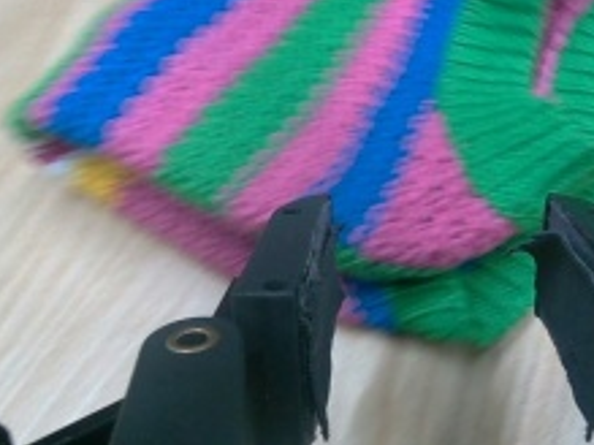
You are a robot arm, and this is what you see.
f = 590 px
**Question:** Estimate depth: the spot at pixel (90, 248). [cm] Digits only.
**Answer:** 15.3

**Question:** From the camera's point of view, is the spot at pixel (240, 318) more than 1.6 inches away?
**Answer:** yes

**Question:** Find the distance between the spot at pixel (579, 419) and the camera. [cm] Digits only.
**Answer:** 10.7

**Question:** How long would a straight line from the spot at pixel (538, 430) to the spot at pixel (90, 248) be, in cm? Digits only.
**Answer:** 11.2

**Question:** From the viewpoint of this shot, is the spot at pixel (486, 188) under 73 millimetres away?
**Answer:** no

